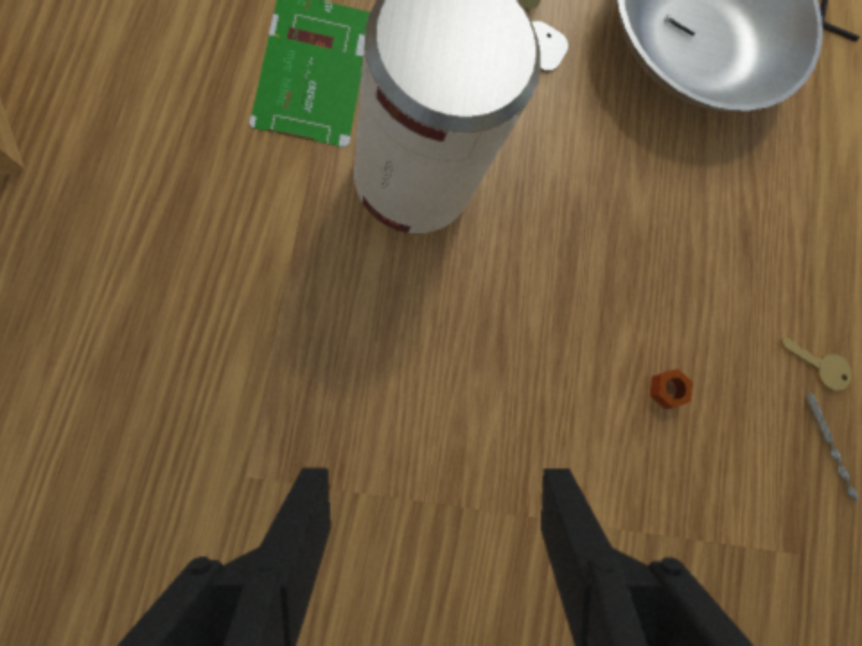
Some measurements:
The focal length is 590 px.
How far sideways must you move the gripper to be aligned with the card? Answer: Left: 69 millimeters
What's the sideways correction so the jaws line up with the spot at (731,18)? Answer: Right: 191 millimeters
From the TCP, which is closer: the can or the drill bit? Answer: The can
